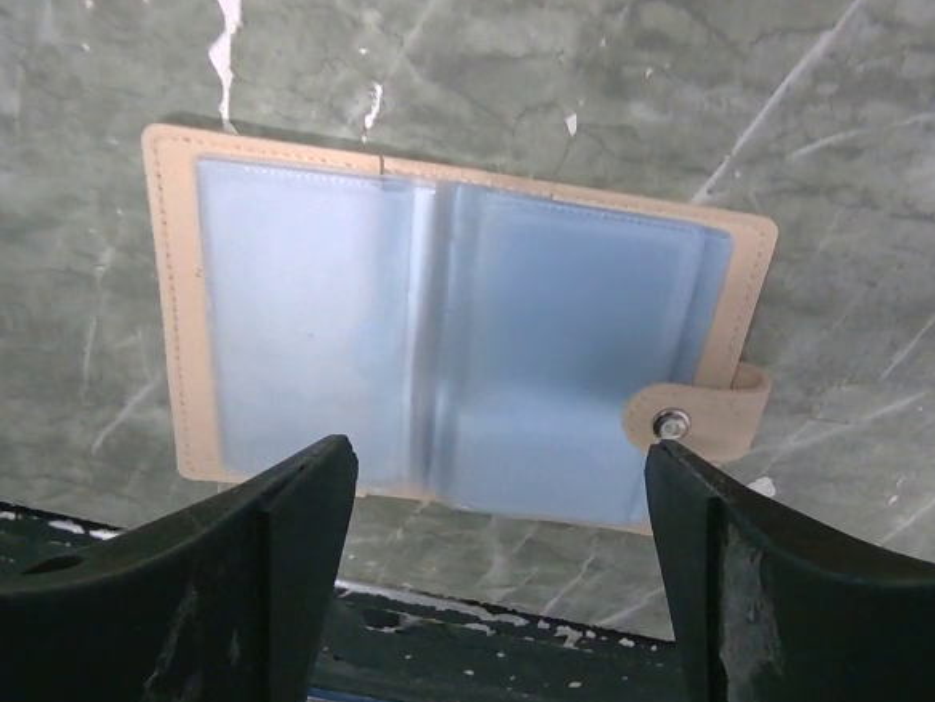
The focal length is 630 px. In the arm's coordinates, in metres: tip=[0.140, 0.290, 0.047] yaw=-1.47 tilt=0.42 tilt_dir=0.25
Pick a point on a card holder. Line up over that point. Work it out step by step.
Card holder: at (471, 322)
Spot straight below the gripper: (522, 375)
Offset right in the image ≈ -0.014 m
Offset up in the image ≈ 0.017 m
Image right, in the arm's axes = (cos(yaw), sin(yaw)) = (cos(-1.47), sin(-1.47)) = (0.101, -0.995)
Image up, in the arm's axes = (-sin(yaw), cos(yaw)) = (0.995, 0.101)
Move = offset right × image right + offset up × image up = -0.014 × (0.101, -0.995) + 0.017 × (0.995, 0.101) = (0.016, 0.016) m
Goal = tip + move = (0.140, 0.290) + (0.016, 0.016) = (0.156, 0.306) m
Distance to move = √(0.016² + 0.016²) = 0.023 m
Lined up to begin with (within 0.02 m)? 0.023 ≥ 0.02, so no
